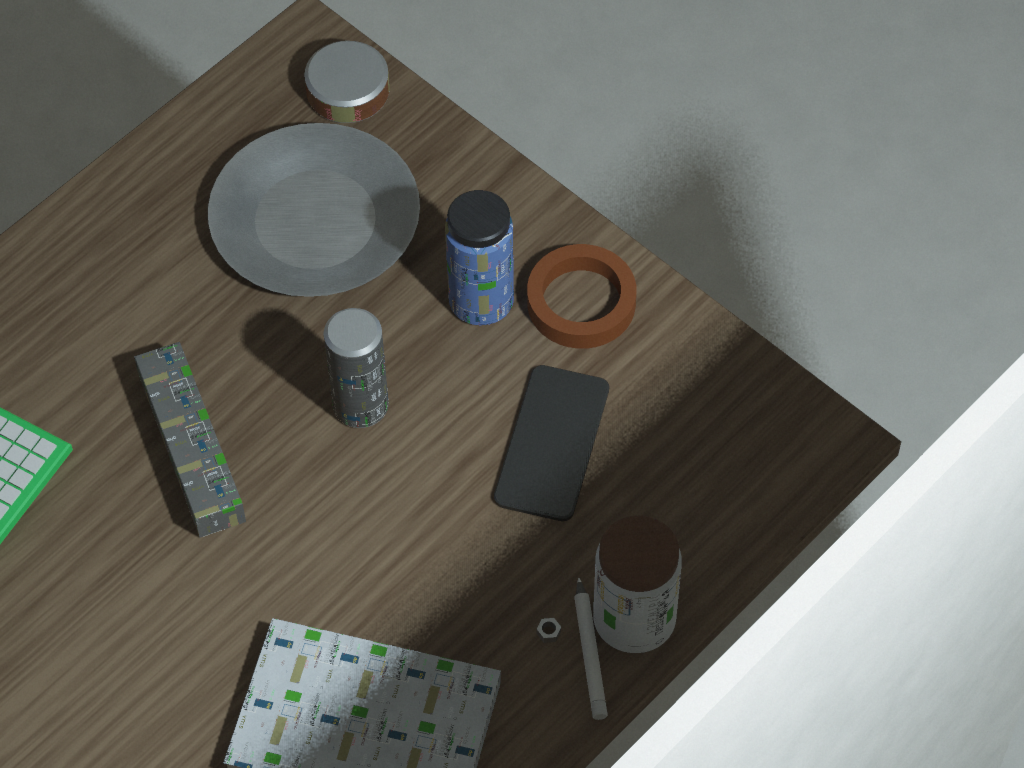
Going straight from the jar @ 636,584 to the can @ 347,81 covers 0.69 m.
For the can @ 347,81 versus the jar @ 636,584, closer to the camera is the jar.
As far as I can tell, the phone @ 551,443 is 2.49 m from the camera.
Looking through the camera, pixel 222,519 is about 2.43 m away.
Comparing pixel 669,555 with pixel 525,144, the object at greater depth is pixel 525,144.
Looking through the camera, the book @ 359,705 is about 2.33 m away.
Taking depth into account, the book @ 359,705 and the phone @ 551,443 are 0.32 m apart.
